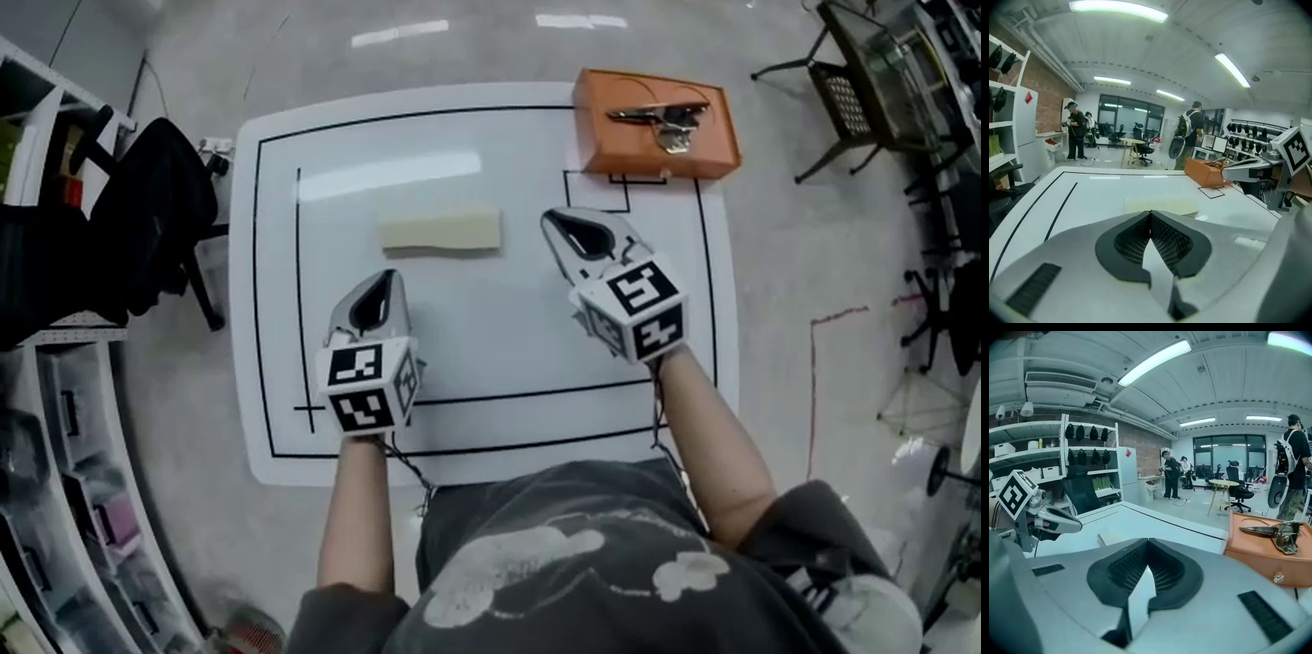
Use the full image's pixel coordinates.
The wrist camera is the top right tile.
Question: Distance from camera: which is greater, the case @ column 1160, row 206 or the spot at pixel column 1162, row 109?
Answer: The spot at pixel column 1162, row 109 is deeper.

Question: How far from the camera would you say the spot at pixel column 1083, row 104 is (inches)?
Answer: It's roughly 137.2 inches from the lens.

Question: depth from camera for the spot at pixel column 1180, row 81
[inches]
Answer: Roughly 101.2 inches.

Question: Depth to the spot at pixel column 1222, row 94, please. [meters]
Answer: 2.507 meters from the camera.

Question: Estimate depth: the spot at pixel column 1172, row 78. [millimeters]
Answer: Estimated at 2560 millimeters.

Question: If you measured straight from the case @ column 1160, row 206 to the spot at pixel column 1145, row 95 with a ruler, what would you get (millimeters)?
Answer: It's about 5333 millimeters.

